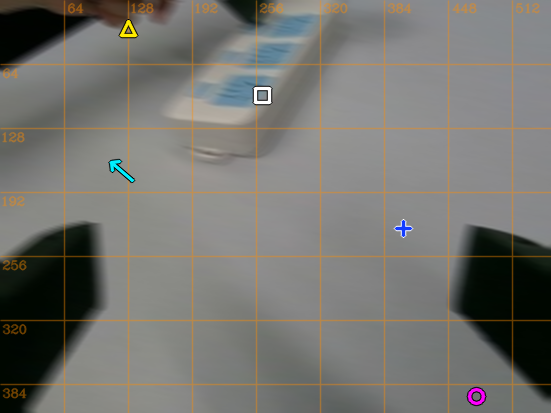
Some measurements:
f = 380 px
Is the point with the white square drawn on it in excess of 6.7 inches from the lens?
Yes.
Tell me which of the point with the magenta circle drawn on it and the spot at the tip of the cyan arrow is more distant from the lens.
That would be the spot at the tip of the cyan arrow.
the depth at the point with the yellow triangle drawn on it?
That's 18.2 inches.
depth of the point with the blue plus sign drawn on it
Somewhere near 7.3 inches.
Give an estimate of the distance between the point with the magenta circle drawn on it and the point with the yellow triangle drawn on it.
Roughly 20.1 inches.
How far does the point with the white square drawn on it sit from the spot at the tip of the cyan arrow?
It's about 5.2 inches.
